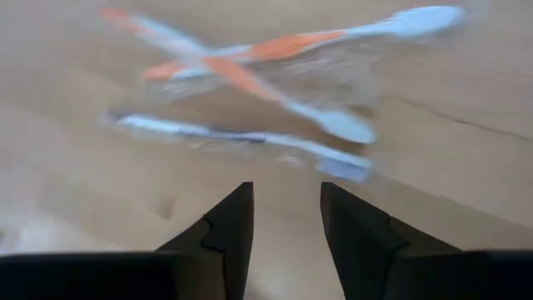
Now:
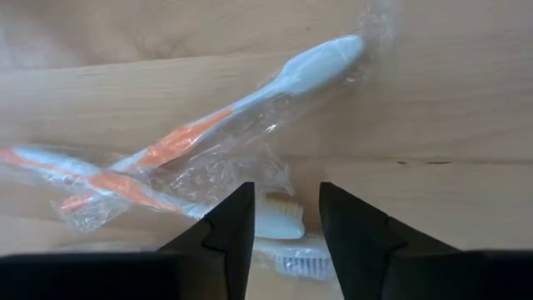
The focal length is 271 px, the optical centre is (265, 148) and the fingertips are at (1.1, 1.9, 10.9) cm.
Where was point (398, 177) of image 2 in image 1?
[435, 125]
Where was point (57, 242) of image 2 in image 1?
[121, 105]
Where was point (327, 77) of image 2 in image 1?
[424, 32]
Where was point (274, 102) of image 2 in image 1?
[377, 39]
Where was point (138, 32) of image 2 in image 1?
out of view
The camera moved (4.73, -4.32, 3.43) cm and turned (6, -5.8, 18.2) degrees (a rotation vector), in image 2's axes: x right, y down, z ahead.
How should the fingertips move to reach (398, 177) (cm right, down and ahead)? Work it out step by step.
Match in image 1: (435, 125)
Lens distortion: small
Without the rotation = (435, 125) rotated by (-6, 5.8, -18.2) degrees = (460, 93)
Shift in y = 93 - 177 = -84 px
Pixels from centre = 93 - 148 = -55 px
Depth = (focal length × move down - pixels from centre × move ahead) / shift = (271 × (-4.32) - (-55) × 3.43) / (-84) = (-1170.72 - (-188.65)) / (-84) = -982.07 / (-84) = 11.7 cm
Right of the camera = (x - centre x) × depth / focal length = (398 - 265) × 11.7 / 271 = 5.7 cm
Down from the camera = (y - centre y) × depth / focal length = (177 - 148) × 11.7 / 271 = 1.3 cm
Offset = (right, down, depth) - fingertips = (5.7, 1.3, 11.7) - (1.1, 1.9, 10.9) = (4.6, -0.6, 0.8) cm
If I closed now, would that point be between the fingertips? maybe
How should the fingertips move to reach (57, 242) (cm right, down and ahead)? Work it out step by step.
Match in image 1: (121, 105)
Lens distortion: small
Without the rotation = (121, 105) rotated by (-6, 5.8, -18.2) degrees = (153, 175)
Shift in x = 153 - 57 = 96 px
Pixels from centre = 153 - 265 = -112 px
Depth = (focal length × move right - pixels from centre × move ahead) / shift = (271 × 4.73 - (-112) × 3.43) / 96 = (1281.83 - (-384.16)) / 96 = 1665.99 / 96 = 17.4 cm
Right of the camera ≈ -13.5 cm
Down from the camera ≈ 6.1 cm
Offset = (right, down, depth) - fingertips = (-13.5, 6.1, 17.4) - (1.1, 1.9, 10.9) = (-14.6, 4.2, 6.5) cm
If I closed now, would that point be between the fingertips? no
